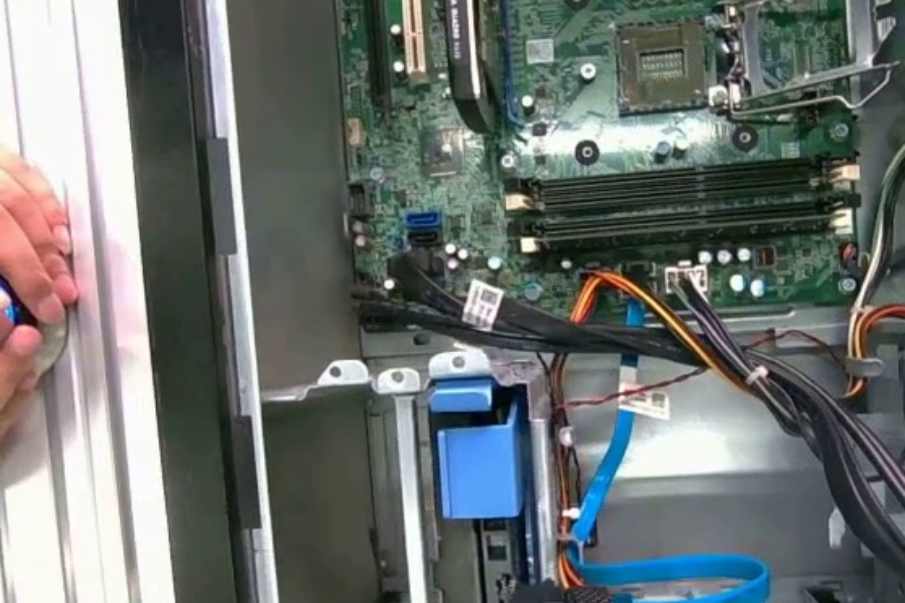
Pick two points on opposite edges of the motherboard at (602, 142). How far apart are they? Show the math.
True size ≈ 24.7 cm
Opposite edges: (346, 142), (855, 142)
Size in the image = 855 - 346 = 509 px
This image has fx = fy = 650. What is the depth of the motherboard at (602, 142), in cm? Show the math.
Distance = focal length × true size / size in the image = 650 × 24.7 / 509 = 31.5 cm
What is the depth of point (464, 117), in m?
0.27
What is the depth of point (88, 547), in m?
0.37
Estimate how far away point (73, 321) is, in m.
0.37
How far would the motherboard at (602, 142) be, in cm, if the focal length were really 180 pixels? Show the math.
Distance = focal length × true size / size in the image = 180 × 24.7 / 509 = 8.7 cm
